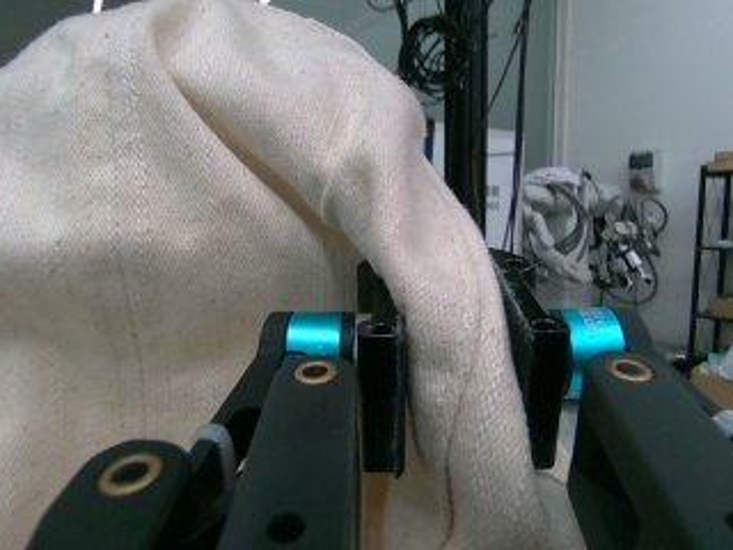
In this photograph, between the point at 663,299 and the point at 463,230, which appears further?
the point at 663,299

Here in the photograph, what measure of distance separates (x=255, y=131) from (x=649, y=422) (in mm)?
109

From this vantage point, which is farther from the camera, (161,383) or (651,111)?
(651,111)

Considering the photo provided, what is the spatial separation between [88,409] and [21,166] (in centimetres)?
7.0

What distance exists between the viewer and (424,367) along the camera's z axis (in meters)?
0.086

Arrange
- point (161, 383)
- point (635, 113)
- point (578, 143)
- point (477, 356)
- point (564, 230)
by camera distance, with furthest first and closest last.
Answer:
point (578, 143), point (635, 113), point (564, 230), point (161, 383), point (477, 356)

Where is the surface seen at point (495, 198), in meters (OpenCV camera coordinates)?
(0.610, -0.360, 2.316)

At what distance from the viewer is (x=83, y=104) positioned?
14.0 centimetres

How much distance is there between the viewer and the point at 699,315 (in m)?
2.755

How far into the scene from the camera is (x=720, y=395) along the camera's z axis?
2.150m

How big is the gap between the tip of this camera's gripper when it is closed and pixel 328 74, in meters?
0.071

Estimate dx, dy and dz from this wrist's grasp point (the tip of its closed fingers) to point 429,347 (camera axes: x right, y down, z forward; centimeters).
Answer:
(-0.3, 0.6, -2.6)

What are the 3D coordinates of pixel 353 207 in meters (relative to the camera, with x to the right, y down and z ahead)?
(-0.003, -0.015, 0.108)

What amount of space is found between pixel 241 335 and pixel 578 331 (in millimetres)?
91

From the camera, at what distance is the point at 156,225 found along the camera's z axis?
13.0 cm

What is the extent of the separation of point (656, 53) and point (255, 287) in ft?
12.097

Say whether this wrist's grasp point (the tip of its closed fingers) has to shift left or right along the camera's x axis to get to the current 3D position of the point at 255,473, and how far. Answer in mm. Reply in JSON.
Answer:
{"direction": "left", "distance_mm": 26}

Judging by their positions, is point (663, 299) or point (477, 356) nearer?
point (477, 356)

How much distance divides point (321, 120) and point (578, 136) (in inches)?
149.82

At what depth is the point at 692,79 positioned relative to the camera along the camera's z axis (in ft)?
9.364

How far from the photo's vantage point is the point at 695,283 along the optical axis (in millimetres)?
2627

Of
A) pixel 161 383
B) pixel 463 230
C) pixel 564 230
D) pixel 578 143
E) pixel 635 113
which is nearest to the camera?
pixel 463 230

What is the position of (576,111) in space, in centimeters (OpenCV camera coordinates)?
(149.9, -117.0, 347.8)

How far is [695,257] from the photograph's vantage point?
260.9 centimetres

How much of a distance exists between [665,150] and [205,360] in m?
3.534

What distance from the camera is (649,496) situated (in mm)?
51

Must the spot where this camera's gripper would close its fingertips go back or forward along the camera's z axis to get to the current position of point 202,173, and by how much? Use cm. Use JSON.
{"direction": "forward", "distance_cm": 2.2}
